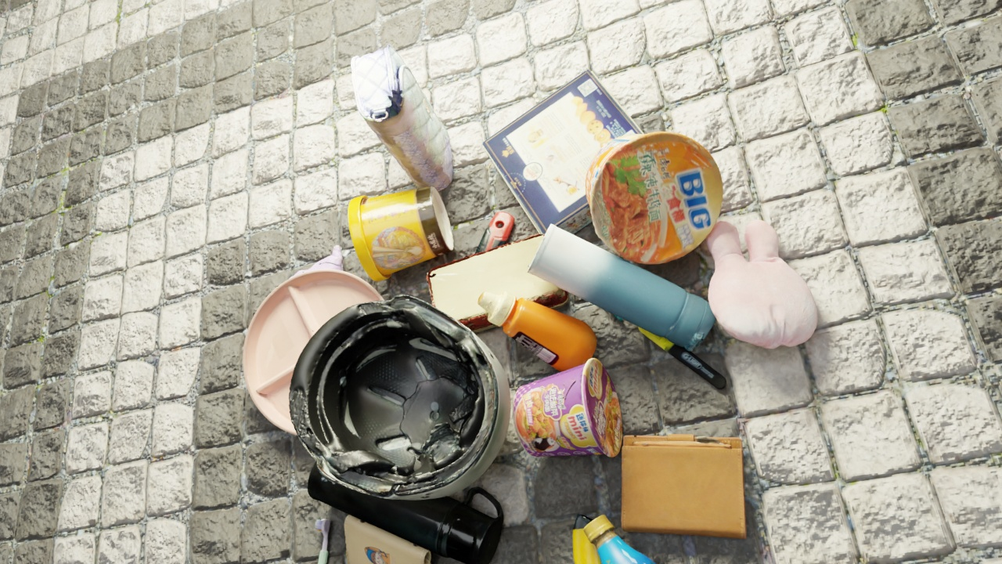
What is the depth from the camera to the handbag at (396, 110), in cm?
98.6
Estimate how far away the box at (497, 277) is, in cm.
90.9
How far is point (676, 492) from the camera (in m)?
0.772
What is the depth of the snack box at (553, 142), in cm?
96.4
